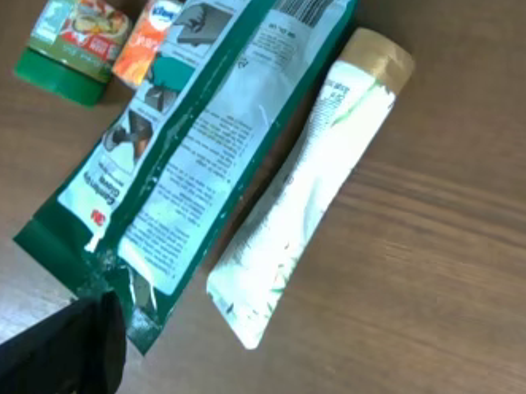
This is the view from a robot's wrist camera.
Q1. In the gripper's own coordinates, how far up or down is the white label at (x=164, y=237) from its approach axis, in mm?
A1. 120 mm down

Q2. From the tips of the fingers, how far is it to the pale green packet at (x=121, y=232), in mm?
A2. 282 mm

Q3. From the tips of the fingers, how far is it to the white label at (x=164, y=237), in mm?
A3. 257 mm

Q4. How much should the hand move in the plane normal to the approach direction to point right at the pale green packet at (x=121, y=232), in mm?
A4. 140 mm to the left / 124 mm down

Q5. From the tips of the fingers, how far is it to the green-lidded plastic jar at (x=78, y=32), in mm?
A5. 382 mm

